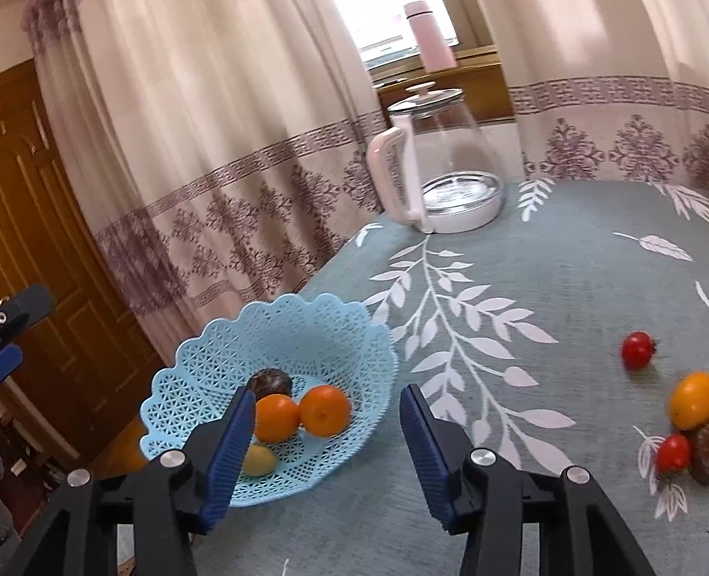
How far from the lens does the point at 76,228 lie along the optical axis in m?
1.255

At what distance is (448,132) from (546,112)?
214mm

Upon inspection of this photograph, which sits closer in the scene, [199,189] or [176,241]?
[199,189]

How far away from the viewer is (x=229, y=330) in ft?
1.078

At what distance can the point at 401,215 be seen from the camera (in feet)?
1.485

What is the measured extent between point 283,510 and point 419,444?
0.543 ft

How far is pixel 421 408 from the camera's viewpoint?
101 mm

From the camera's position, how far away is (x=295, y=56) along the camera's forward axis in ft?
1.882

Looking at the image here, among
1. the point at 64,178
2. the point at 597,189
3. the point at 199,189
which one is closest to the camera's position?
the point at 597,189

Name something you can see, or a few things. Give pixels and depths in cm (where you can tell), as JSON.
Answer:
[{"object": "light blue lattice basket", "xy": [330, 323], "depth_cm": 31.8}, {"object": "glass kettle", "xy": [440, 164]}, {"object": "yellow-orange fruit", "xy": [694, 399]}, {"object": "red tomato", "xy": [637, 350]}, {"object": "dark brown fruit", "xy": [270, 381], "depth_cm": 27.6}, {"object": "small yellow fruit", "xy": [259, 460], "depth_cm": 21.5}]

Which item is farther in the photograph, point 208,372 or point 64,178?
point 64,178

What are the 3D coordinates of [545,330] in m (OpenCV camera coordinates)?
(0.169, 0.035, 0.261)

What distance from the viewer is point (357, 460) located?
0.222 metres

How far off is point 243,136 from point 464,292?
0.647 meters

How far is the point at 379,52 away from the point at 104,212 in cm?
123.8

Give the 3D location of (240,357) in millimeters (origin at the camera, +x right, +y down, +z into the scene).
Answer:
(-116, 71, 325)

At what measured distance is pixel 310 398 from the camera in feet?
0.789

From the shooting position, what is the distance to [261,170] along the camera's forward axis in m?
0.746
